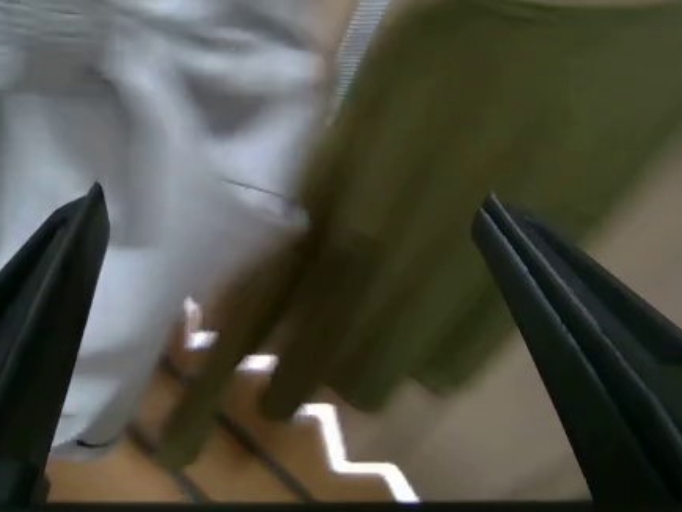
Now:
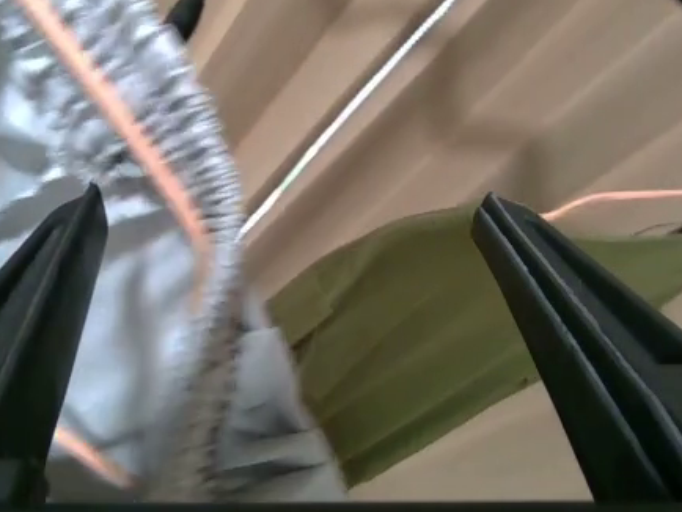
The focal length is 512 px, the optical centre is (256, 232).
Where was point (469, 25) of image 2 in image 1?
out of view
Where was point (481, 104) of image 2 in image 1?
out of view
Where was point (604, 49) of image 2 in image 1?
out of view
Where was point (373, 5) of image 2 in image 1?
out of view
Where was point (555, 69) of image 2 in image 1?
out of view
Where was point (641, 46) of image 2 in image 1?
out of view
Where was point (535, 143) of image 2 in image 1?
out of view
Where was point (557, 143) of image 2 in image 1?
out of view
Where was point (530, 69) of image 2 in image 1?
out of view
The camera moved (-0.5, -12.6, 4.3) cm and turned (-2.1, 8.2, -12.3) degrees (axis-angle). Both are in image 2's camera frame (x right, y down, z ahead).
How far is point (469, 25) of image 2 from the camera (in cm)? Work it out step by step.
Match in image 1: out of view, so can't triangulate
Depth ≈ 54.4 cm
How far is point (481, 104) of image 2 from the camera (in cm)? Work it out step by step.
Match in image 1: out of view, so can't triangulate
Depth ≈ 58.1 cm
